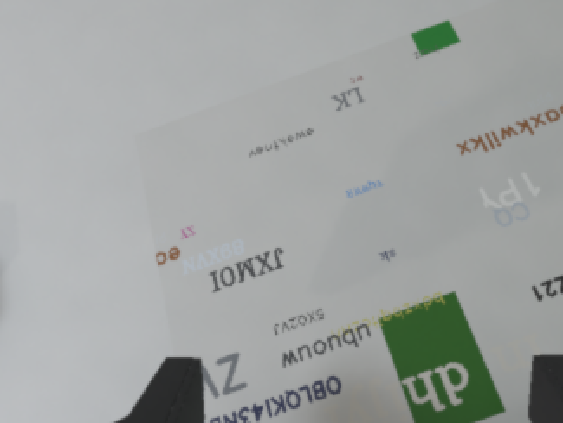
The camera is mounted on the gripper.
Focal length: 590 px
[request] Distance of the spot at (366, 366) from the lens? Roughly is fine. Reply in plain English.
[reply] Estimated at 198 millimeters.
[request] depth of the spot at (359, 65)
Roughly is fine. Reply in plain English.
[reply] Its depth is about 245 millimeters.
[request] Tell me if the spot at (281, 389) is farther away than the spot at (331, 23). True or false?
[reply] false
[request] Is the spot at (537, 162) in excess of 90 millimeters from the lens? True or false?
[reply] true
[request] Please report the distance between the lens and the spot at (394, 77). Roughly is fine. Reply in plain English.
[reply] Maybe 238 millimeters.
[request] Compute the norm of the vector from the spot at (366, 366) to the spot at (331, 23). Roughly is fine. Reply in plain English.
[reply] About 147 millimeters, straight-line.
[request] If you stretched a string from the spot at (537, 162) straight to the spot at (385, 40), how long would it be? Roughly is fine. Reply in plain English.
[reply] 83 millimeters
